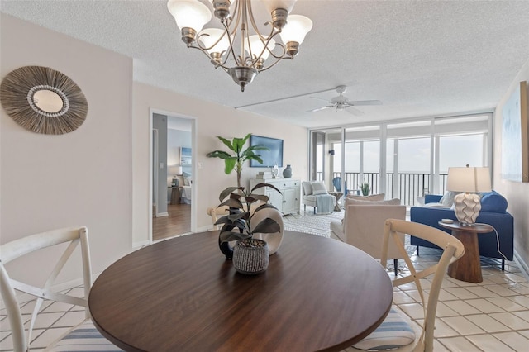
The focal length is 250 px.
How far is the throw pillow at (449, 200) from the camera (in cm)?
404.7
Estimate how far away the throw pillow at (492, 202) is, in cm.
294.1
